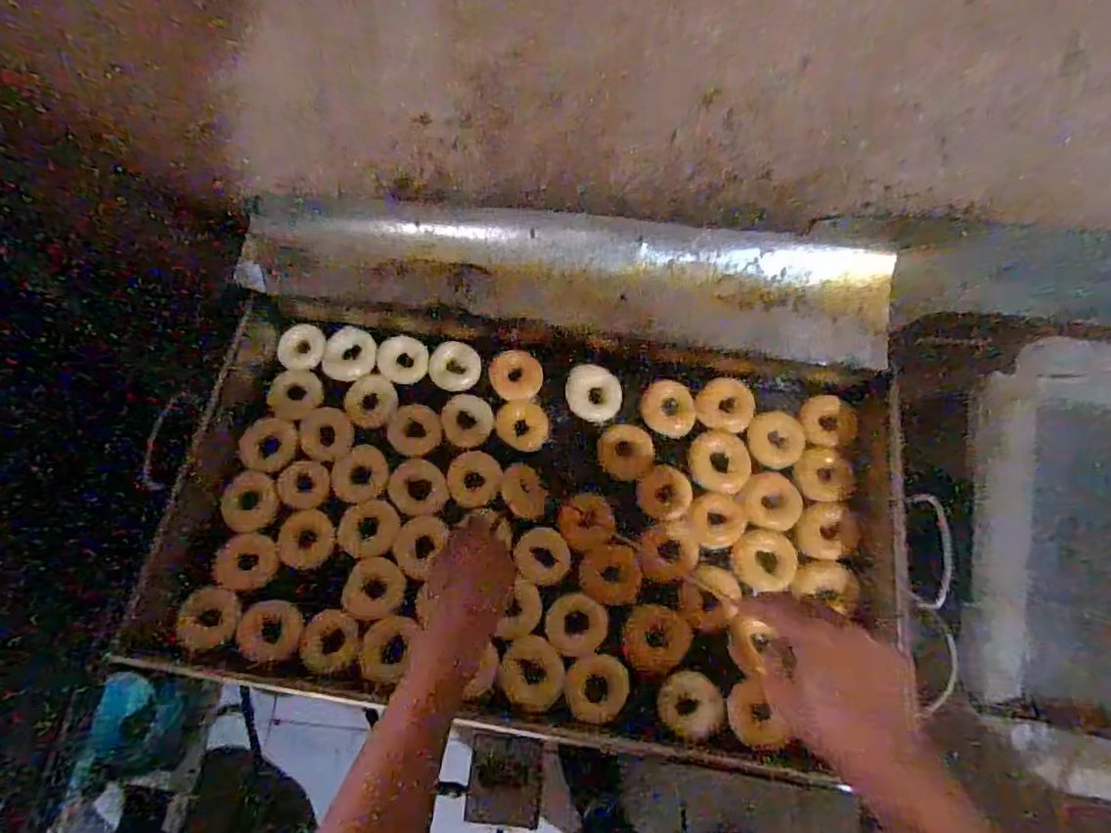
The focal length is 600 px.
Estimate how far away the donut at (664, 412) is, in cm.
81.8
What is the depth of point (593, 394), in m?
0.806
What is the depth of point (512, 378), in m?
0.816
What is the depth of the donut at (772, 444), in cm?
80.2
